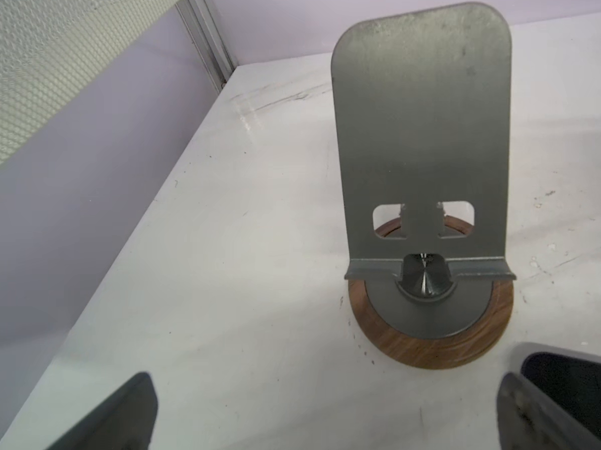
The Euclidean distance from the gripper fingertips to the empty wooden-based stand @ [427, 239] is 77mm.
